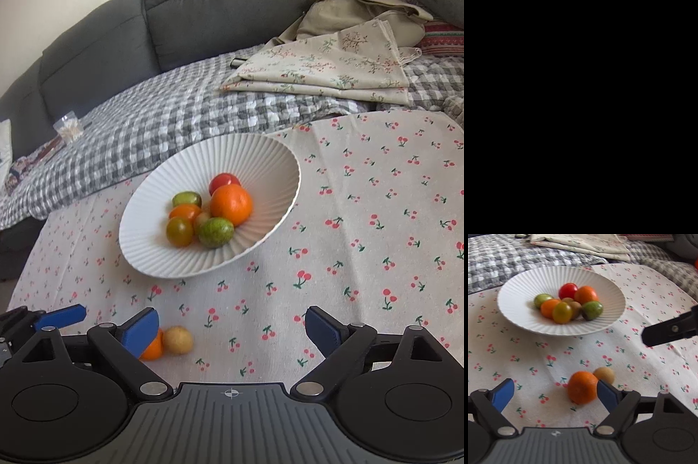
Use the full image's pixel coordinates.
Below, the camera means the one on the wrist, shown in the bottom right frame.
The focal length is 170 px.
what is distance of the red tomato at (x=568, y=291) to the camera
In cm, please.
It's roughly 27.7 cm from the lens.

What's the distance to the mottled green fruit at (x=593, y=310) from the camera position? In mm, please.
Around 237 mm.

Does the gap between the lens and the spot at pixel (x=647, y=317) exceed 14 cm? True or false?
true

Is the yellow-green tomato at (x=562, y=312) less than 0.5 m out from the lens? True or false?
true

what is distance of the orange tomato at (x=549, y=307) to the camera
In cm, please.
Maybe 24.3 cm.

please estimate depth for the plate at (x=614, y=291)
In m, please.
About 0.290 m.

